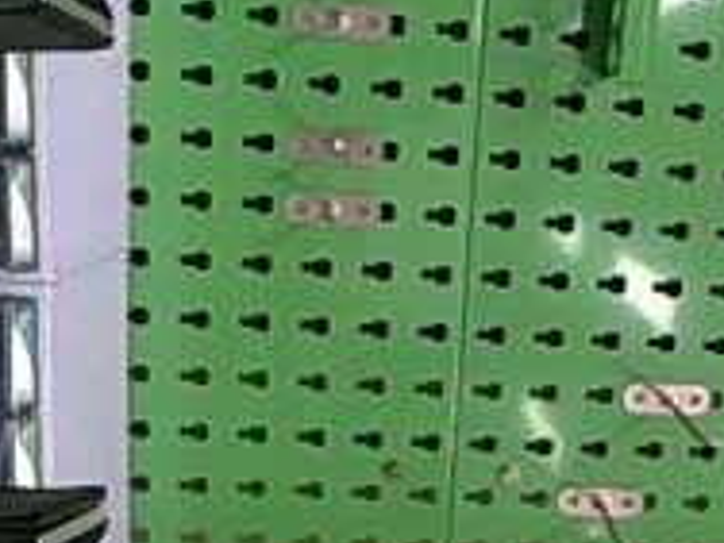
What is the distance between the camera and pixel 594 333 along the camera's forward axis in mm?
771

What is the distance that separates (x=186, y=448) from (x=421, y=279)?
0.277 m

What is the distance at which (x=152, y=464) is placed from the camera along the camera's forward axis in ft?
2.709

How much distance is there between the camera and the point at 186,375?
2.658ft

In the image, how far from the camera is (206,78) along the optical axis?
76.5 cm

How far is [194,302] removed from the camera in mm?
792

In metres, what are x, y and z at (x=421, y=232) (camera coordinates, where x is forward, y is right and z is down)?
(0.764, 0.057, -0.035)

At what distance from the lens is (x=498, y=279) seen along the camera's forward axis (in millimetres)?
791

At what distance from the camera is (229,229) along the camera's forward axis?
2.547ft

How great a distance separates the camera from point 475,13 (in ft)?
2.374

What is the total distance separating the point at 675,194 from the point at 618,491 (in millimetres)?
299

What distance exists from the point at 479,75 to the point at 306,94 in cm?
15.4

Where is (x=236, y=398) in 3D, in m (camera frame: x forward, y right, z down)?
(0.808, -0.114, 0.120)

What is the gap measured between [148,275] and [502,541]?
1.398 ft

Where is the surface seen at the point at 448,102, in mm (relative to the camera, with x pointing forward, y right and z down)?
(745, 80, -152)

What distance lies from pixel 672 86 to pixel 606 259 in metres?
0.169

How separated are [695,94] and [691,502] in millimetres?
404

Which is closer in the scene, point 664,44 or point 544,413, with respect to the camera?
point 664,44

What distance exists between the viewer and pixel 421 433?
2.631 feet

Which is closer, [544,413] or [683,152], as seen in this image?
[683,152]
